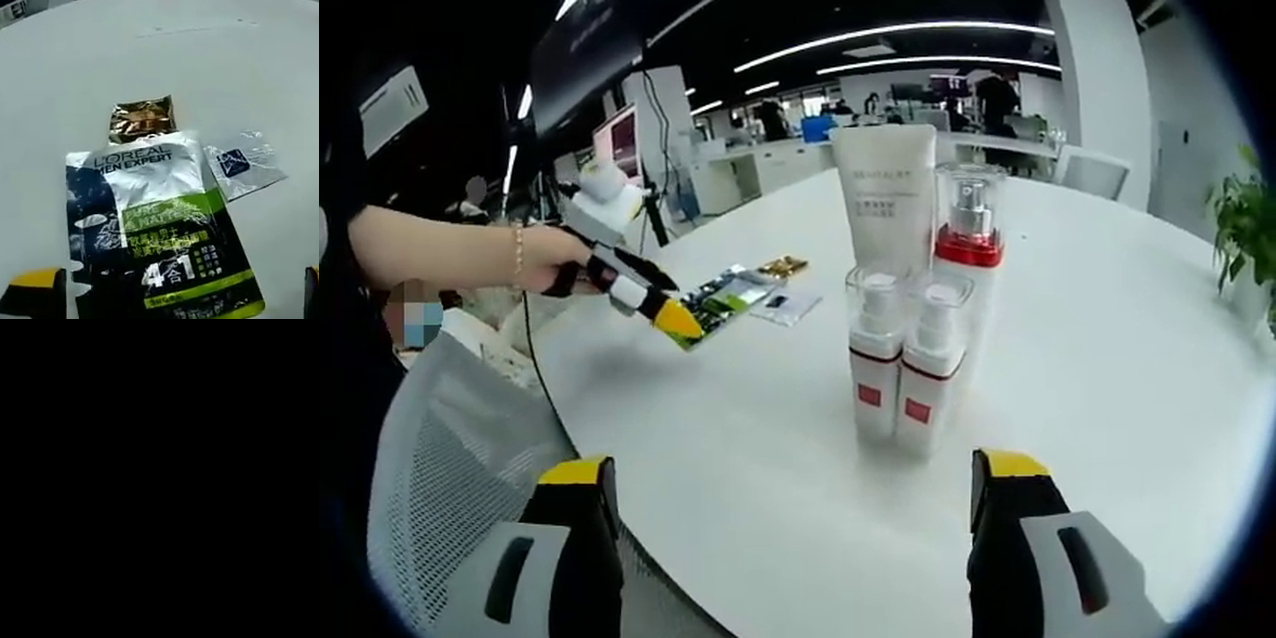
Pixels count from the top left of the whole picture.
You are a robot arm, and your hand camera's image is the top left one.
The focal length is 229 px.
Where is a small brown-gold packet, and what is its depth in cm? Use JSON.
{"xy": [142, 118], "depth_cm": 22.0}
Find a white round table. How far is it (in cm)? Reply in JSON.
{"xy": [26, 115], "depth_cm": 22.8}
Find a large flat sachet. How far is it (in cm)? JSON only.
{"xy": [156, 244], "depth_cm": 14.8}
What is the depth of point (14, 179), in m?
0.175
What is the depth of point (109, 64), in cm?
29.0
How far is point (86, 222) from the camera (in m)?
0.154
